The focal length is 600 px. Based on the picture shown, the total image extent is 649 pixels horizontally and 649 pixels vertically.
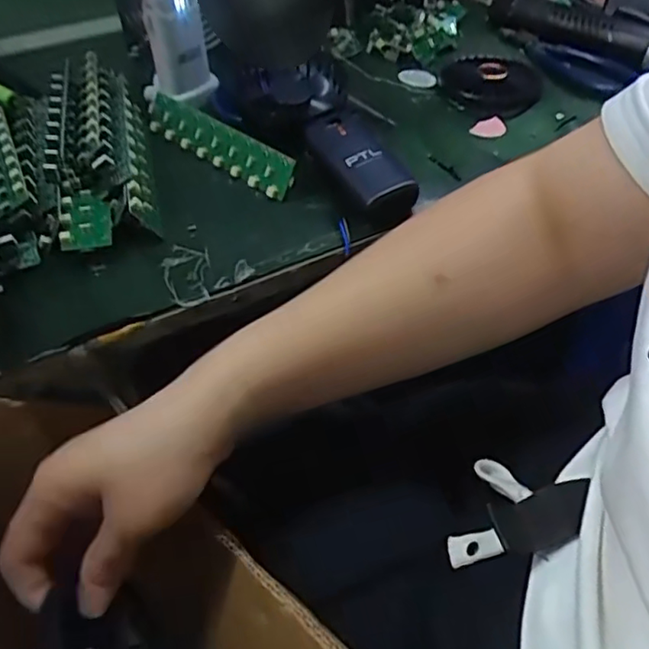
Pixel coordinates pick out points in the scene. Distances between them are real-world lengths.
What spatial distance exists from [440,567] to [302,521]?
0.086m

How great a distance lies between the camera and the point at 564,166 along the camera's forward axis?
0.322 m

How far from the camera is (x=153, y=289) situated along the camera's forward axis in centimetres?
36.7

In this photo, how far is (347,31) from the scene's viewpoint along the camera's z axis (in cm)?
59.0

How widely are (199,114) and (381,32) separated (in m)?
0.222

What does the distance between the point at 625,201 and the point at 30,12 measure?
89.9 cm

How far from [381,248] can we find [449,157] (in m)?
0.153

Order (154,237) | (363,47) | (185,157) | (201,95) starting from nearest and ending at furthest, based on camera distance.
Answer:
(154,237)
(185,157)
(201,95)
(363,47)

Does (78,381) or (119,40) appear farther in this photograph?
(119,40)

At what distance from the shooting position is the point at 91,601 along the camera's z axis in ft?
0.987

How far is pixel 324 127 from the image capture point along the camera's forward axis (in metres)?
0.425

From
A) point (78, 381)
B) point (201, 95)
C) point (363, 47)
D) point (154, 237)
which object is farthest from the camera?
point (363, 47)

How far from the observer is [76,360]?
34.8 cm

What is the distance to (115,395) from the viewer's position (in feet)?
1.262

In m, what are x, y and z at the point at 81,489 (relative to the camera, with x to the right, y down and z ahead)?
(-0.118, 0.080, 0.291)

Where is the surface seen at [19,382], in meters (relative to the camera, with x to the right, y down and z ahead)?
(-0.171, 0.033, 0.337)

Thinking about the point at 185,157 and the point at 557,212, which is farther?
the point at 185,157

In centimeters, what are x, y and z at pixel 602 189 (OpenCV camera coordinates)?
(15.0, -7.3, 32.5)

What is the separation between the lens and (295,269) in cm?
38.9

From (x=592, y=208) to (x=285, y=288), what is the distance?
18.9cm

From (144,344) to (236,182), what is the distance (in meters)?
0.146

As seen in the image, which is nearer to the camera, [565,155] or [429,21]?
[565,155]

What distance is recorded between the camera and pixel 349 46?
0.582 m
